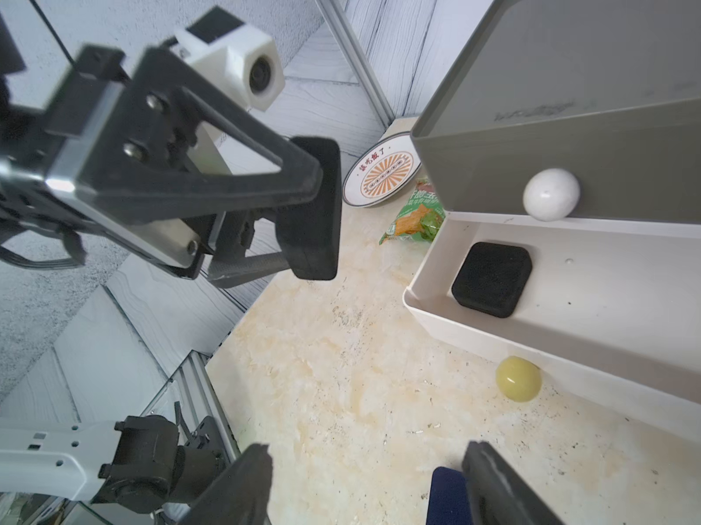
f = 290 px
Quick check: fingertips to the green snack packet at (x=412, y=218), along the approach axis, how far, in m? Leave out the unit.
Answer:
0.362
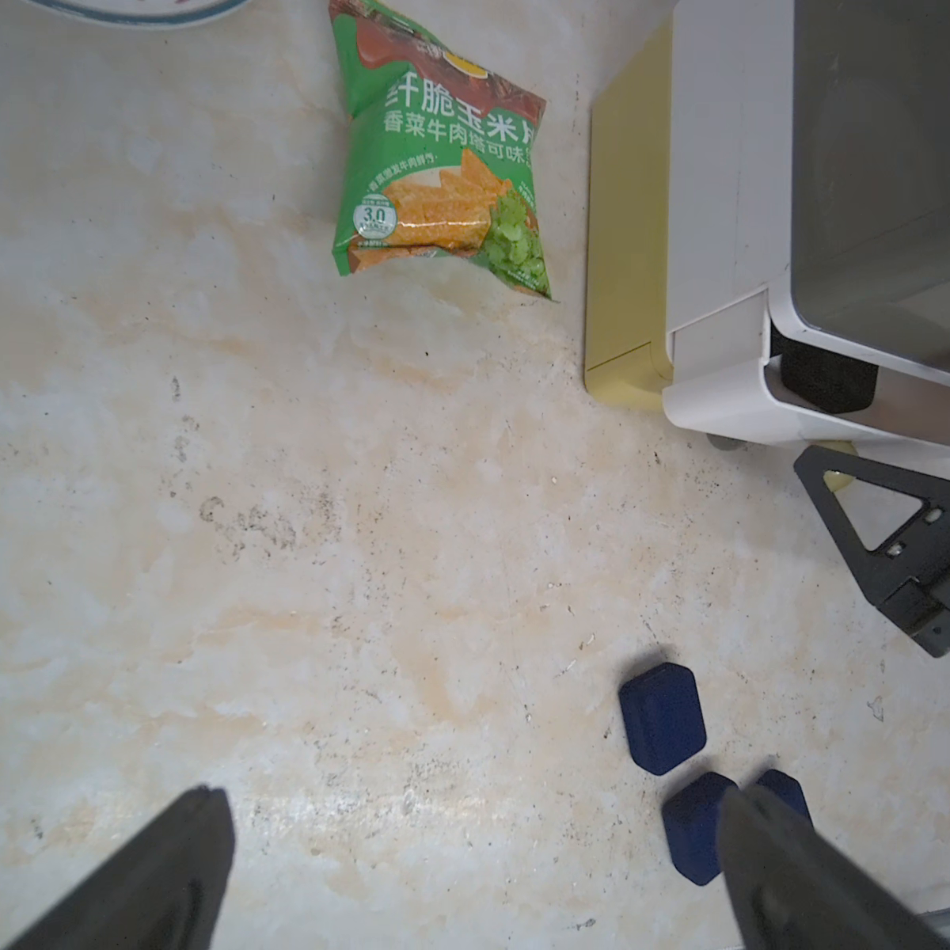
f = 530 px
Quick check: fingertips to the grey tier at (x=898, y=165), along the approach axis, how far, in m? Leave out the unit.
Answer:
0.167
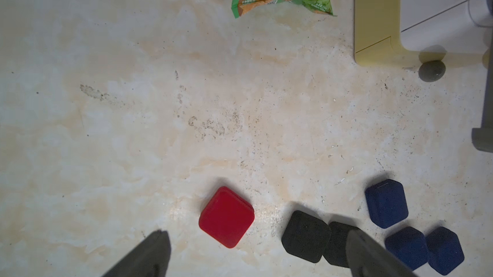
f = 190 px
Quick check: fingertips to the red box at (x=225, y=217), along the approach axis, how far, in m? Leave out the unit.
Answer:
0.106
